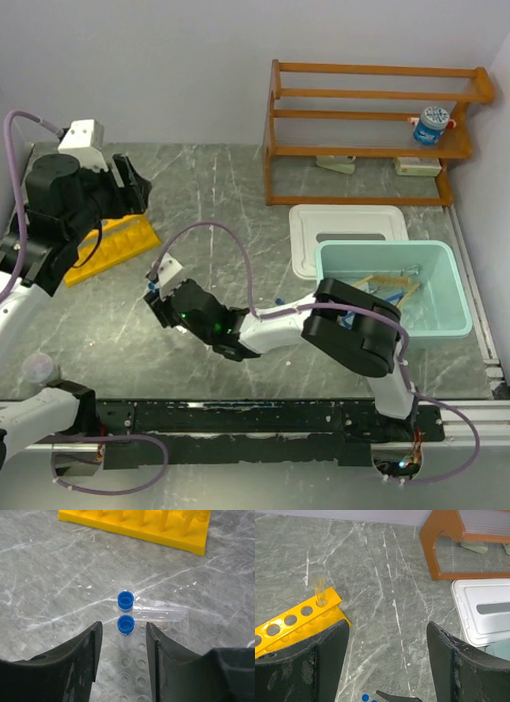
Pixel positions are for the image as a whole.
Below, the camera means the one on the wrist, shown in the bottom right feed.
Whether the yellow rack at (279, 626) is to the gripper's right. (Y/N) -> N
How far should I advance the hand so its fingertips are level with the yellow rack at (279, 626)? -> about 8.9 cm
